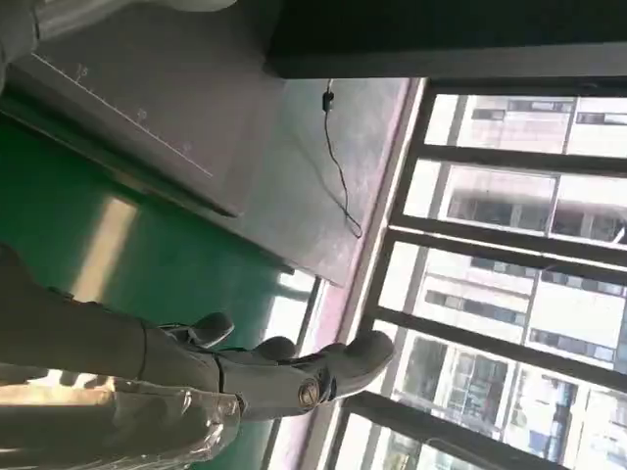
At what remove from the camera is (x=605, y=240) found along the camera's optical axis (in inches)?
99.77

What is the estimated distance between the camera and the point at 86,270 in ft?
1.18

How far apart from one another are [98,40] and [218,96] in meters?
0.12

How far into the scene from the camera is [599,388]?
221.7cm

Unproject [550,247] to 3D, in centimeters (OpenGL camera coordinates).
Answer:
(141.2, -7.4, -263.6)

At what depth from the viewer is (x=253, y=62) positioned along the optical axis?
1.314ft

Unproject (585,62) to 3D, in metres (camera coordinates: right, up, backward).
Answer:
(0.197, 0.126, -0.321)

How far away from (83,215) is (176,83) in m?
0.14

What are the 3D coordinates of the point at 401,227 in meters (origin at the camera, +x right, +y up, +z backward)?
(0.599, 0.050, -2.990)

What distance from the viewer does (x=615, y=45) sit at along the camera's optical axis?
30.3 centimetres

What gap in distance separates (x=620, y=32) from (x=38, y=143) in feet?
1.37

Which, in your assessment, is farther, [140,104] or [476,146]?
[476,146]

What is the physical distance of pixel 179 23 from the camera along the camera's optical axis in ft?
1.03

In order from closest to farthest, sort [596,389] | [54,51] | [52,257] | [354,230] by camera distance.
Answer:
[54,51] → [52,257] → [354,230] → [596,389]

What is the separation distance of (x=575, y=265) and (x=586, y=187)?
0.46m

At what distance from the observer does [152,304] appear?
0.44 meters

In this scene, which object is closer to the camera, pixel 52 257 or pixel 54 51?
pixel 54 51

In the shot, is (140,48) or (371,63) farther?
(371,63)

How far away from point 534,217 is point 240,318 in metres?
2.56

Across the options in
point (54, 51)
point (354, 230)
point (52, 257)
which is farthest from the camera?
point (354, 230)

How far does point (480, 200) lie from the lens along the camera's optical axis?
2805 mm

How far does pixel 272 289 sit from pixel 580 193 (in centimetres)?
254.4

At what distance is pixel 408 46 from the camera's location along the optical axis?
0.36m
